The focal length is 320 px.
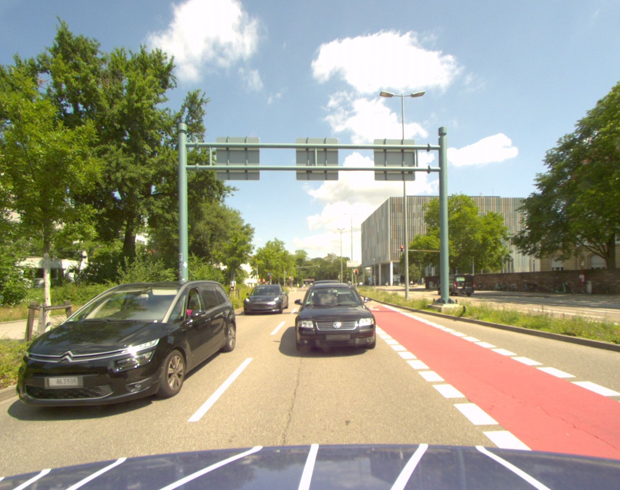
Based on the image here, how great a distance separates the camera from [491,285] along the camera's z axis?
4177cm

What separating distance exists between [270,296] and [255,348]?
893 cm

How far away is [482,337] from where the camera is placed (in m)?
8.22

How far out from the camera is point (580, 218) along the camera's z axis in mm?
23545

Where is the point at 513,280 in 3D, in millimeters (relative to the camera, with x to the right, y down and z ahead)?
(24329, 4321, 37945)

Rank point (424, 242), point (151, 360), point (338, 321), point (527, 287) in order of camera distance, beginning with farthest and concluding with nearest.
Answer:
point (424, 242) → point (527, 287) → point (338, 321) → point (151, 360)

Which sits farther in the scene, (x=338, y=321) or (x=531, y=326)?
(x=531, y=326)

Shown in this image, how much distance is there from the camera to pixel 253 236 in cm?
4131

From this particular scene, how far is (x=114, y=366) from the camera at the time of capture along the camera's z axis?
12.0 feet

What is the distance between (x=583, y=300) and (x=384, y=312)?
19.6m

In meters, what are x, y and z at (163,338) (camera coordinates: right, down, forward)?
(-2.09, 1.34, 4.49)

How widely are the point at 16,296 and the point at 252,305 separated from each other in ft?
32.4

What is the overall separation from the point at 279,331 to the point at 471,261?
160ft

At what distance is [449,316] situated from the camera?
11605 mm

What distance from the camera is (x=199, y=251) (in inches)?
1467

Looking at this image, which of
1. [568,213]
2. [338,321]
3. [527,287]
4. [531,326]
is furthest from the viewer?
[527,287]

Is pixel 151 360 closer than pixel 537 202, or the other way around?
pixel 151 360

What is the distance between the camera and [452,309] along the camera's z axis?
1233 cm

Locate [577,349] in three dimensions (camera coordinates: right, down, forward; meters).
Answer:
(5.55, 2.17, 6.38)

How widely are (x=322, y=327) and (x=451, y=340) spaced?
389cm

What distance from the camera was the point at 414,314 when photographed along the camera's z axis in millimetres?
13741

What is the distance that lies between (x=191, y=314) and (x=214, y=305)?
0.60 meters

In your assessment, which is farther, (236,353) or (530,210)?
(530,210)
